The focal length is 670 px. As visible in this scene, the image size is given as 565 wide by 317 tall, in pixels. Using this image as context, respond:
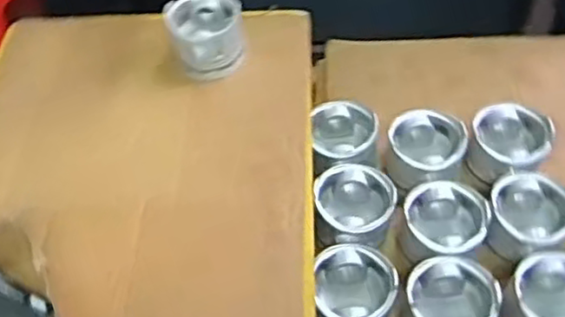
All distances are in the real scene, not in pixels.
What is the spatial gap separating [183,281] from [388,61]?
0.53 meters

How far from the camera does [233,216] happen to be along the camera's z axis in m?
0.84

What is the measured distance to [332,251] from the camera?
82.8 centimetres

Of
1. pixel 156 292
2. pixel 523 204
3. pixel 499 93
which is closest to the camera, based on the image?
pixel 156 292

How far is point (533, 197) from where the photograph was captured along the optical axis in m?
0.88

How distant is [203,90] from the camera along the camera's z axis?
96.0cm

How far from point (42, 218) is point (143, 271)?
0.496 ft

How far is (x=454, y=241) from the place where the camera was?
0.84m

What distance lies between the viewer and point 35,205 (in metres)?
0.84

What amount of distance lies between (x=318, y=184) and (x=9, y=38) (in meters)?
0.56

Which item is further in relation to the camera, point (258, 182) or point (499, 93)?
point (499, 93)

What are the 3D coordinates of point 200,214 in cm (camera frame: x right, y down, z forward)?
(-10.3, 6.9, 84.3)

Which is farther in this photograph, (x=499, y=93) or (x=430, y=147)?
(x=499, y=93)

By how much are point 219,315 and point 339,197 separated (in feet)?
0.79

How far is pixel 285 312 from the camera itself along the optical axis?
0.76m

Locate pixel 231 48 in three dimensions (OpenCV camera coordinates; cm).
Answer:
(-7.2, -15.5, 92.5)

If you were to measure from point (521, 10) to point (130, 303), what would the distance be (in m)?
1.14

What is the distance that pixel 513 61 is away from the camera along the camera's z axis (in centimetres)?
108.9

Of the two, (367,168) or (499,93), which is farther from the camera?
(499,93)

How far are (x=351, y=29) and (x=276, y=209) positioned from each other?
691mm

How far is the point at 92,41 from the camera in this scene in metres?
1.04

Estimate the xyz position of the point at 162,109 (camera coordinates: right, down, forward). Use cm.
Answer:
(-17.2, -7.1, 95.0)

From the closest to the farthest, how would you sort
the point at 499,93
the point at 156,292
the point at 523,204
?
the point at 156,292, the point at 523,204, the point at 499,93
